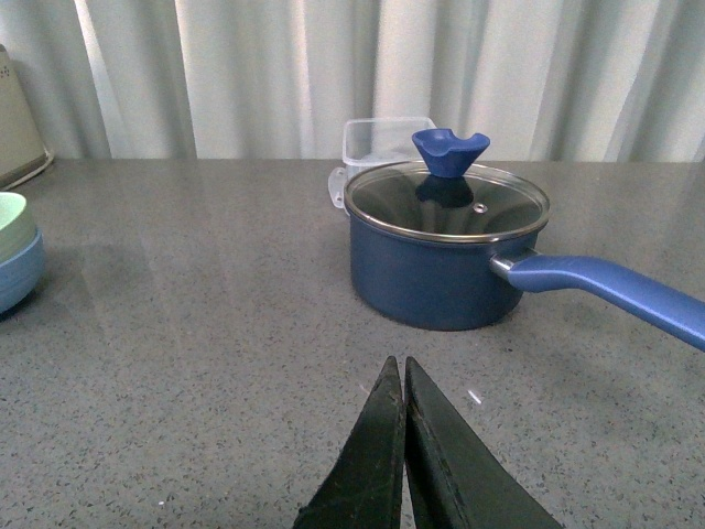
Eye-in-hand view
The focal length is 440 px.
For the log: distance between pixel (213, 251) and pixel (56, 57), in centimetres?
51.2
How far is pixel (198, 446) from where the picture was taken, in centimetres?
26.4
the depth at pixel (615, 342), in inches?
13.6
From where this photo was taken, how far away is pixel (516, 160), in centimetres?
75.0
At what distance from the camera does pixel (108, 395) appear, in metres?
0.299
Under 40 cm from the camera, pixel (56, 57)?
No.
